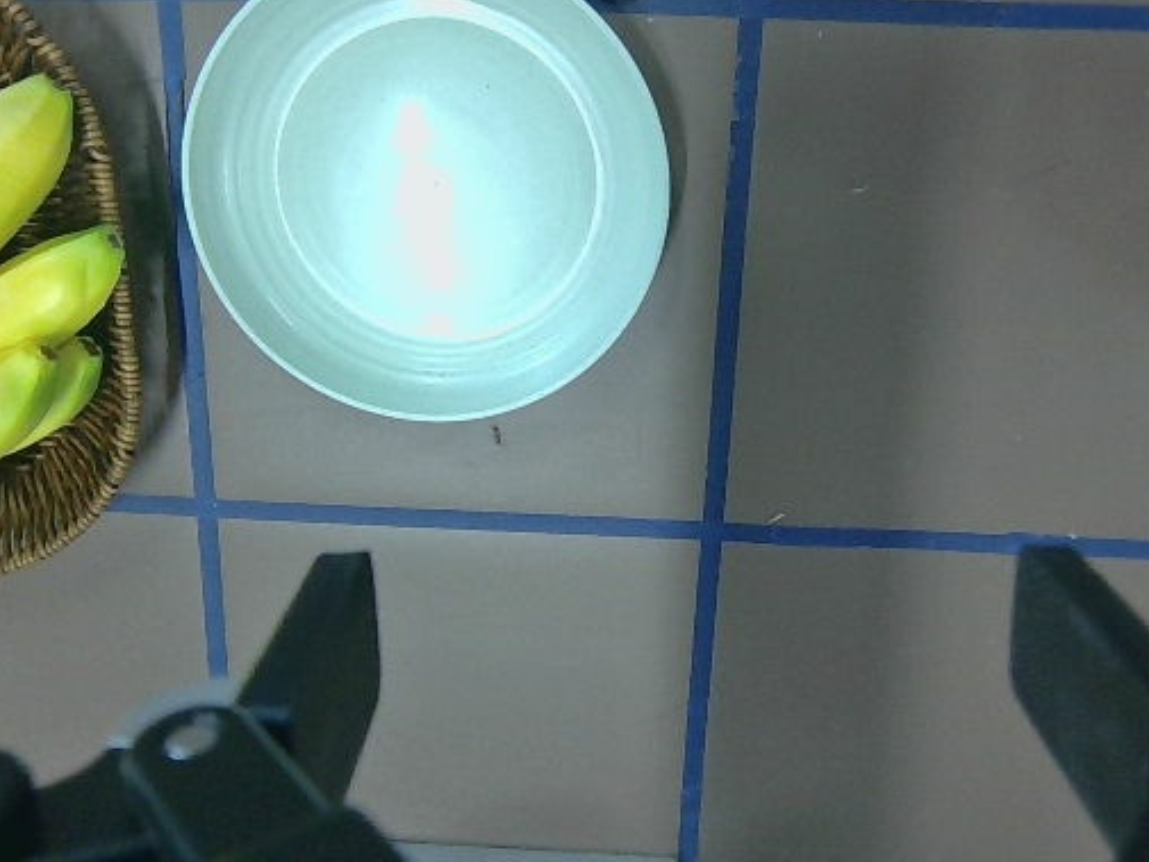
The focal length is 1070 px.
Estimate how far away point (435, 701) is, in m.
0.534
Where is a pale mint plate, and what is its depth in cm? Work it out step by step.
Location: (428, 167)
Edges: (183, 177), (667, 177)
Size in pixels = 667 - 183 = 484 px
Physical size ≈ 19.6 cm
Distance = focal length * physical size / size in pixels = 1070 * 19.6 / 484 = 43.3 cm
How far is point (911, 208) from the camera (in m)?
0.450
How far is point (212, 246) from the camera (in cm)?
44.0
